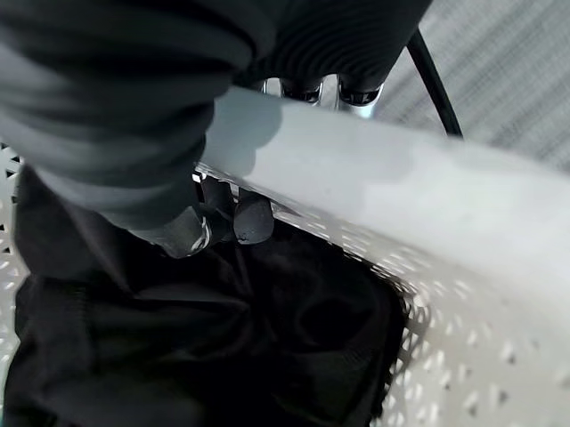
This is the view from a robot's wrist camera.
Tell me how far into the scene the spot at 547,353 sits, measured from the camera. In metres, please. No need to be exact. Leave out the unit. 0.06
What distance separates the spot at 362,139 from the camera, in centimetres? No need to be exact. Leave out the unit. 7
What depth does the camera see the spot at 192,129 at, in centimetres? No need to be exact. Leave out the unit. 6
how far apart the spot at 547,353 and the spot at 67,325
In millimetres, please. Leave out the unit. 179
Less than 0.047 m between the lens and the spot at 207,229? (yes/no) No
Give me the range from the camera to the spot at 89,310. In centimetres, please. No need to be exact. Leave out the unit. 14
